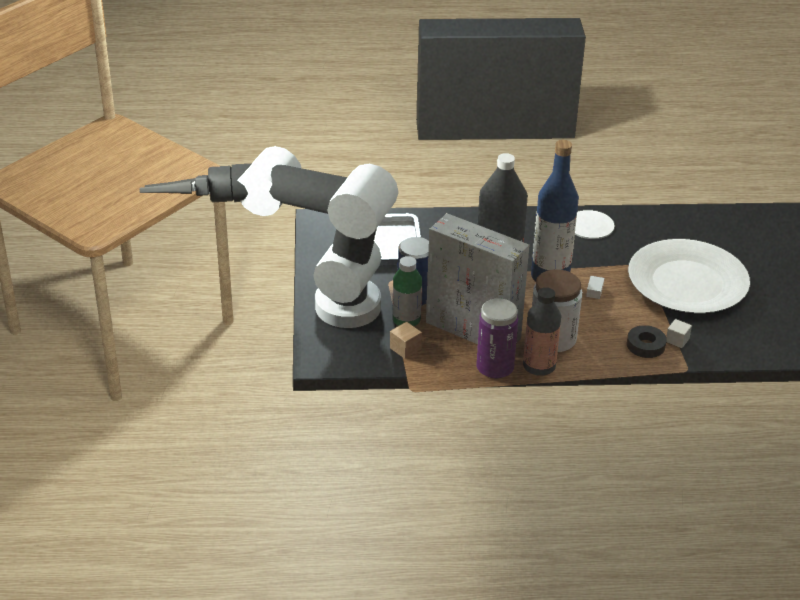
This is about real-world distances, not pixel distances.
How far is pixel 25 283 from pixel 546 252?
1.673 meters

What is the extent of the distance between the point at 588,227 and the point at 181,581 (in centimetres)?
112.8

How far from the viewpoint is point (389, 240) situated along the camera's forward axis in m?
2.911

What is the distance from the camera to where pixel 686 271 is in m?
2.844

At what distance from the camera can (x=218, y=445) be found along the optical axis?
11.091 ft

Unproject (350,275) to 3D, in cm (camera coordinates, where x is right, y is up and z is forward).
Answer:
(-8.9, 4.4, 262.1)

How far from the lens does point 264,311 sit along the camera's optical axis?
3.770 m

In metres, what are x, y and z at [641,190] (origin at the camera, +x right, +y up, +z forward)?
(0.705, 0.319, 4.236)

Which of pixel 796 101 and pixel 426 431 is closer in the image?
pixel 426 431

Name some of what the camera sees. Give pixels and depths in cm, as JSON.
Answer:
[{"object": "bottle", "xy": [556, 216], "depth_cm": 270.2}]

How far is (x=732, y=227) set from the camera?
9.745 ft

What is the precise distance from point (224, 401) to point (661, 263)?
3.863 ft

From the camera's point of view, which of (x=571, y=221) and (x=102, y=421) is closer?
(x=571, y=221)

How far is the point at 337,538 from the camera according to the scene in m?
3.162

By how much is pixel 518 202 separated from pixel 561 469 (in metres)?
0.935

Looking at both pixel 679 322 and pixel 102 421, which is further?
pixel 102 421

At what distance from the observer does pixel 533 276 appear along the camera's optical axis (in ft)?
9.247

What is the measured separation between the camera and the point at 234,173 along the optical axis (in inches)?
108.08
